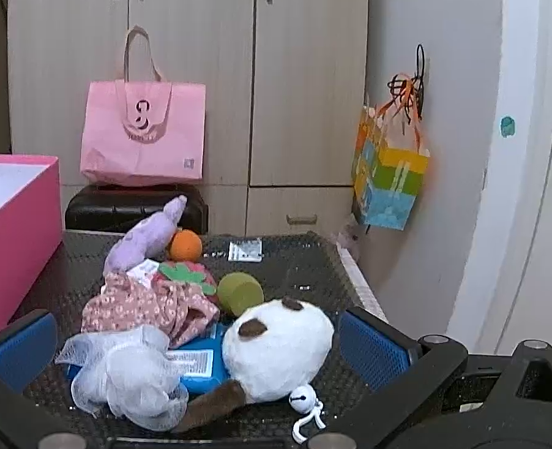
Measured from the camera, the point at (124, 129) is 110.2 centimetres away.
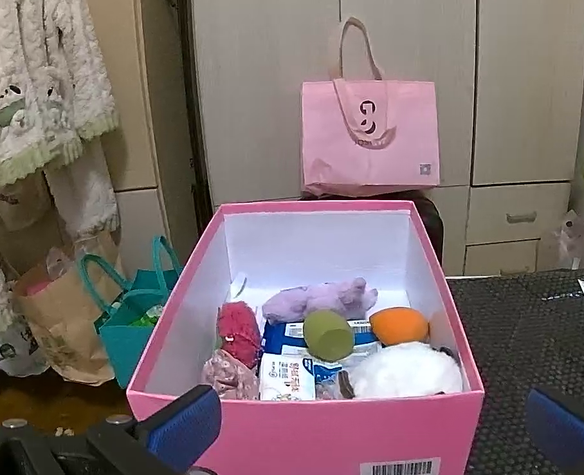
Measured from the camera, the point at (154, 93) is 127.2 centimetres away.
